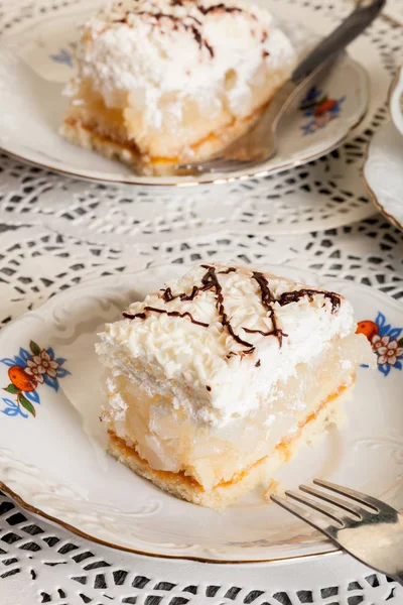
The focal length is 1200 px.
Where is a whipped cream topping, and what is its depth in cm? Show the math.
Location: (225, 339)
Edges: (100, 353), (352, 317)
Apparent size = sqrt((352 - 100)^2 + (353 - 317)^2) = 255 px
Real size ≈ 7.7 cm
Distance = focal length * real size / apparent size = 1200 * 7.7 / 255 = 36.2 cm
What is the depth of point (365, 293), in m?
0.416
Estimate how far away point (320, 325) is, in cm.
37.2
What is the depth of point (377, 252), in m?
0.475
